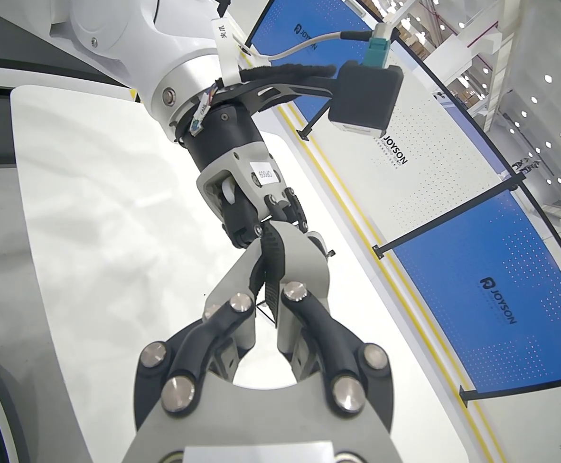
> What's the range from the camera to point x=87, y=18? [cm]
13.9 cm.
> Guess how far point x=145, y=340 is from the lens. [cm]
Approximately 23.8 cm.
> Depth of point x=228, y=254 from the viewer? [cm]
Point x=228, y=254 sits about 35.7 cm away.
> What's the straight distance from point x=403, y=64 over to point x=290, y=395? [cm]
I'd say 215.0 cm.
